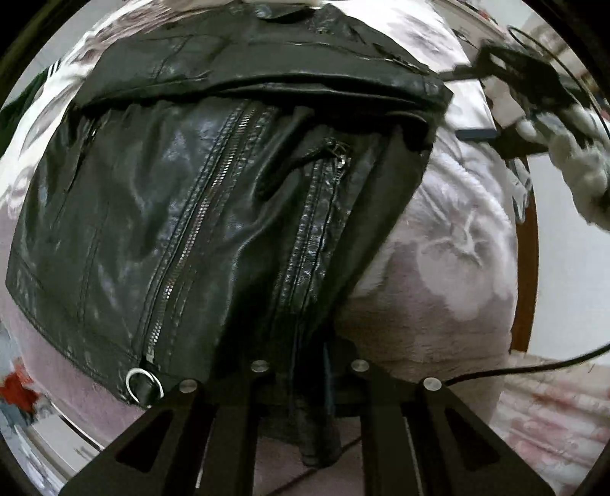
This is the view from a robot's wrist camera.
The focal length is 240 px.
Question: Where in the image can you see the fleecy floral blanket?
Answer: (450, 275)

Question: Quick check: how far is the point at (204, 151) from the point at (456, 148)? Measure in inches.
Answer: 8.8

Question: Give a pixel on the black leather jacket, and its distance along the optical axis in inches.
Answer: (198, 213), 5.0 in

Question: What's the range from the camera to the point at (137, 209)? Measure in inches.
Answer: 4.8

